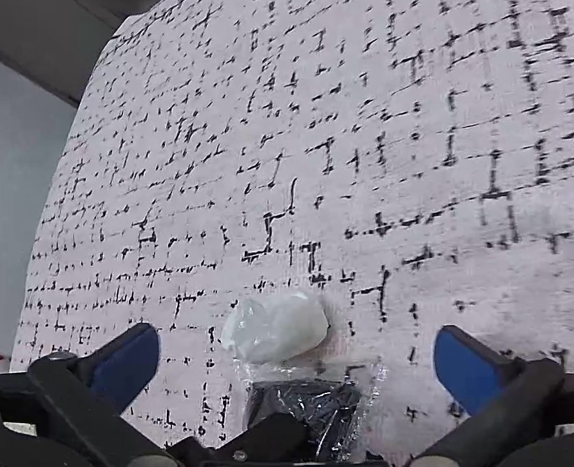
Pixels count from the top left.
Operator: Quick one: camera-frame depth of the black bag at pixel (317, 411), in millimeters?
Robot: 203
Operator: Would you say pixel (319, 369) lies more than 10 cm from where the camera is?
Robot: yes
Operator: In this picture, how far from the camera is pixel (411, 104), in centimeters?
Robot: 23.4
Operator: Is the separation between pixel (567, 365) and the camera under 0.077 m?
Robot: no
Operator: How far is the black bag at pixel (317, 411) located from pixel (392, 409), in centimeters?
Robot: 3.6
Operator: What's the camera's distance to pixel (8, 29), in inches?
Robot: 48.2
